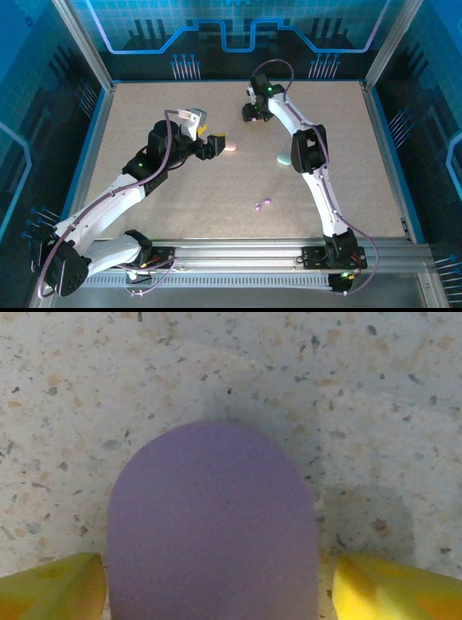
### From the tips of the fingers, how far is it to the smooth purple oval case at (212,533) (centimeters)?
2.5 cm

